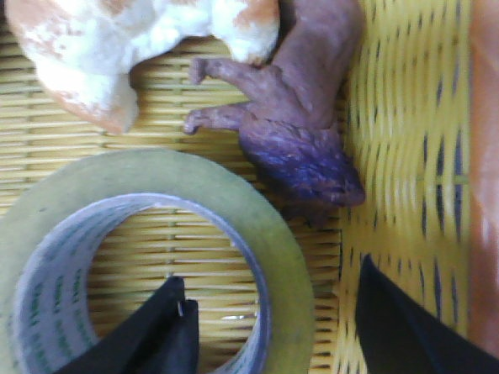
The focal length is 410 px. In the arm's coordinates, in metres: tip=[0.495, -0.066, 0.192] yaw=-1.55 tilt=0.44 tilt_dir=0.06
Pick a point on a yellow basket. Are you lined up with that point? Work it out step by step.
Yellow basket: pixel (427, 107)
Going straight down, the gripper lands at: (278, 294)
Offset right in the image ≈ 0.052 m
Offset up in the image ≈ 0.061 m
Image right, in the arm's axes = (cos(yaw), sin(yaw)) = (cos(-1.55), sin(-1.55)) = (0.021, -1.000)
Image up, in the arm's axes = (-sin(yaw), cos(yaw)) = (1.000, 0.021)
Move = offset right * image right + offset up * image up = 0.052 * (0.021, -1.000) + 0.061 * (1.000, 0.021) = (0.062, -0.051) m
New position = tip + move = (0.495, -0.066) + (0.062, -0.051) = (0.557, -0.117) m
Length of the move = sqrt(0.062^2 + (-0.051)^2) = 0.080 m
Lined up (within 0.02 m)? 0.080 >= 0.02, so no
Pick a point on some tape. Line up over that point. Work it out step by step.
Tape: pixel (53, 231)
Going straight down, the gripper lands at: (278, 294)
Offset right in the image ≈ -0.073 m
Offset up in the image ≈ 0.023 m
Image right, in the arm's axes = (cos(yaw), sin(yaw)) = (cos(-1.55), sin(-1.55)) = (0.021, -1.000)
Image up, in the arm's axes = (-sin(yaw), cos(yaw)) = (1.000, 0.021)
Move = offset right * image right + offset up * image up = -0.073 * (0.021, -1.000) + 0.023 * (1.000, 0.021) = (0.021, 0.073) m
New position = tip + move = (0.495, -0.066) + (0.021, 0.073) = (0.516, 0.007) m
Length of the move = sqrt(0.021^2 + 0.073^2) = 0.076 m
Lined up already (within 0.02 m)? 0.076 >= 0.02, so no
